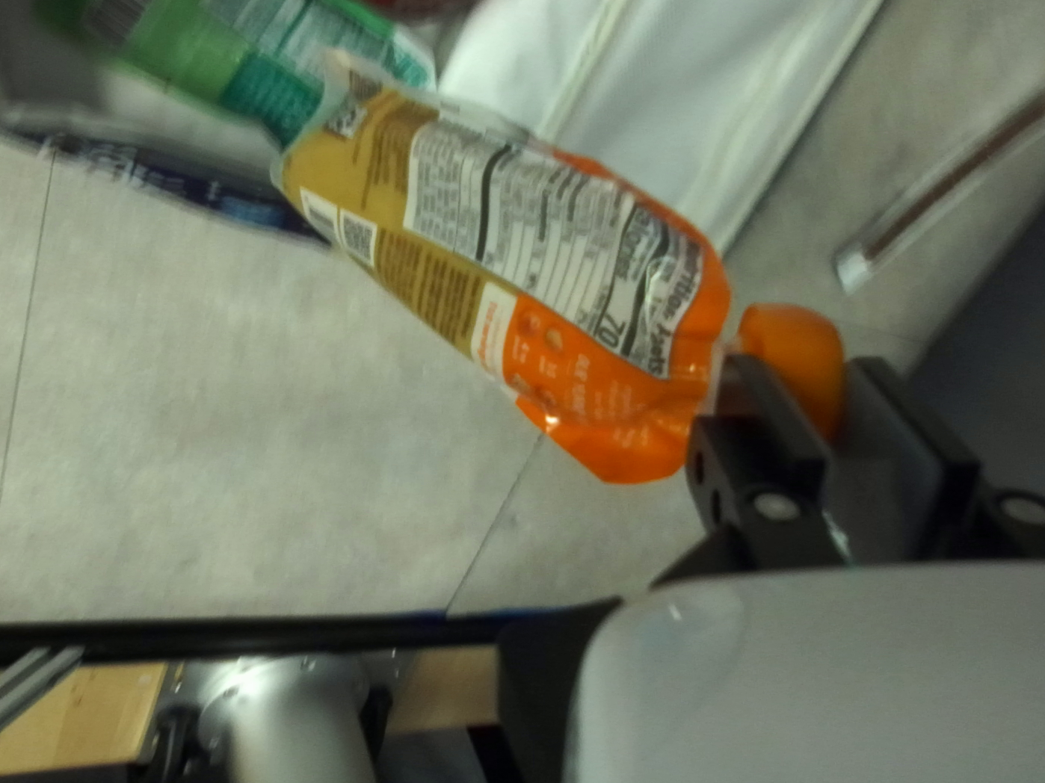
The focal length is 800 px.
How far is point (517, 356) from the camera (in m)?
0.18
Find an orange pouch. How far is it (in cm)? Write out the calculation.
Pixel: (528, 278)
Edge pixels: (440, 336), (591, 160)
Apparent size = sqrt((591 - 440)^2 + (336 - 160)^2) = 232 px
Physical size: about 5.4 cm
Depth = focal length * physical size / apparent size = 800 * 5.4 / 232 = 18.6 cm
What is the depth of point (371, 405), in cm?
46.8
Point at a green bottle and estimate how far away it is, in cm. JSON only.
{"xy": [226, 42], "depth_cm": 29.6}
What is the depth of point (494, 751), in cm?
78.4
